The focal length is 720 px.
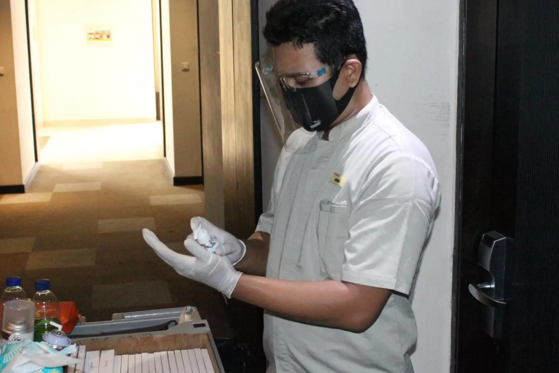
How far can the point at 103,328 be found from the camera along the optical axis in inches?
81.2

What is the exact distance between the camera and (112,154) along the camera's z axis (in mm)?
10560

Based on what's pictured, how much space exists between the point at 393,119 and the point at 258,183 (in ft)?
5.18

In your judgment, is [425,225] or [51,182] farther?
[51,182]

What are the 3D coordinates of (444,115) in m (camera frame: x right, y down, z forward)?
(0.43, -0.19, 1.87)

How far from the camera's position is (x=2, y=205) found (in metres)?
7.49

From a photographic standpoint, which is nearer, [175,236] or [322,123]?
[322,123]

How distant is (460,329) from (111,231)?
485 centimetres

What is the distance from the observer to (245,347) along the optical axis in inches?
82.6

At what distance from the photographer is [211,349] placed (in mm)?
1729

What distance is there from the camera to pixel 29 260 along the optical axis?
549 cm

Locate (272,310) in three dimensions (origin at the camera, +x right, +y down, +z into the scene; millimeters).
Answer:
(-13, 242, 1401)

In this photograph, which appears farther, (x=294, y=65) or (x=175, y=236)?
(x=175, y=236)

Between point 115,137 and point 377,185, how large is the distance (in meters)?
11.5

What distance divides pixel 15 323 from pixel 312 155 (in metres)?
0.82

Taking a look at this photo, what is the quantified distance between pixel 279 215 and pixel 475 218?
21.7 inches

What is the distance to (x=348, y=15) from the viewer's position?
139cm

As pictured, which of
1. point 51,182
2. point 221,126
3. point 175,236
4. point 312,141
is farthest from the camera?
point 51,182

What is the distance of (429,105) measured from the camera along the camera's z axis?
1.87m

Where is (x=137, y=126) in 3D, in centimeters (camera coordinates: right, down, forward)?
(-274, -116, 1394)

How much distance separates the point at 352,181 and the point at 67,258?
457cm

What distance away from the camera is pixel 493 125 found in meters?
1.75

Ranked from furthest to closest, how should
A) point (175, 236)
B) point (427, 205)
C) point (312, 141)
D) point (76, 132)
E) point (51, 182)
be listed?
point (76, 132) → point (51, 182) → point (175, 236) → point (312, 141) → point (427, 205)
